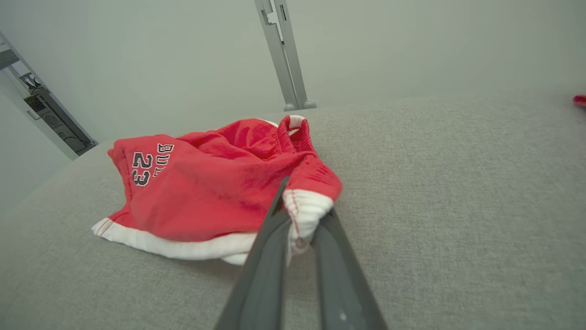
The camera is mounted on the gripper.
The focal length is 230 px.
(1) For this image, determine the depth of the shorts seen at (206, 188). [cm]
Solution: Depth: 16.7 cm.
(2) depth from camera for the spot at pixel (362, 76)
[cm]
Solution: I'd say 62.6 cm.
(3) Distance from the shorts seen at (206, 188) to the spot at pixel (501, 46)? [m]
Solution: Around 0.716 m, point to point.
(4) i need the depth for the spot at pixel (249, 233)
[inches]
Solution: Somewhere near 6.2 in.
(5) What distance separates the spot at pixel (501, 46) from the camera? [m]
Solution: 0.507 m.
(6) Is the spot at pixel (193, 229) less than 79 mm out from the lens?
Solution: no
